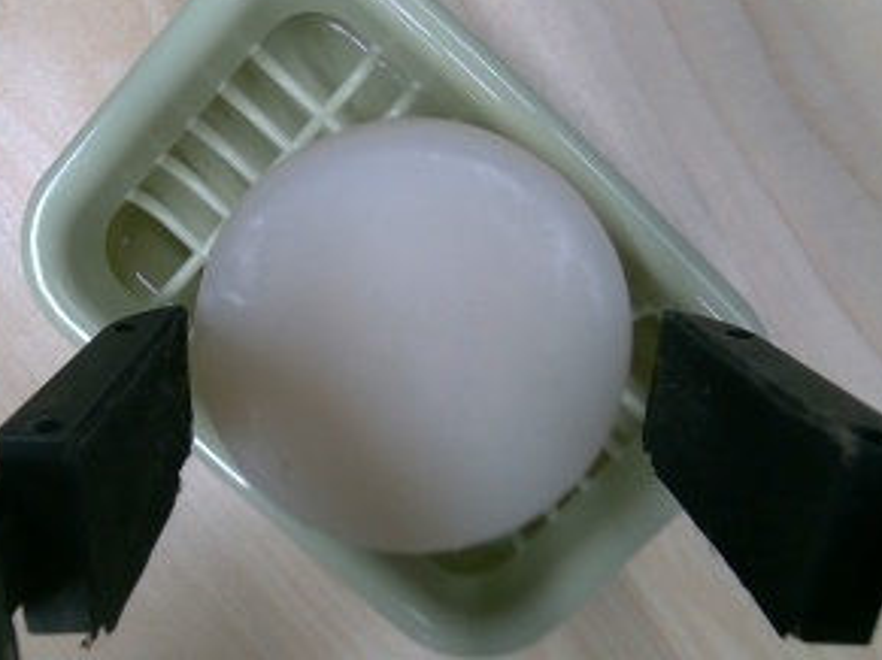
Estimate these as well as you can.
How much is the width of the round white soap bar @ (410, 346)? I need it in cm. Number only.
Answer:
5.6
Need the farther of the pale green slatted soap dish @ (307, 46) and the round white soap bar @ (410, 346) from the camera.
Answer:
pale green slatted soap dish
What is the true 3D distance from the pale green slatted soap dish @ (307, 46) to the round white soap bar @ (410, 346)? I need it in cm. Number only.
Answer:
7.0
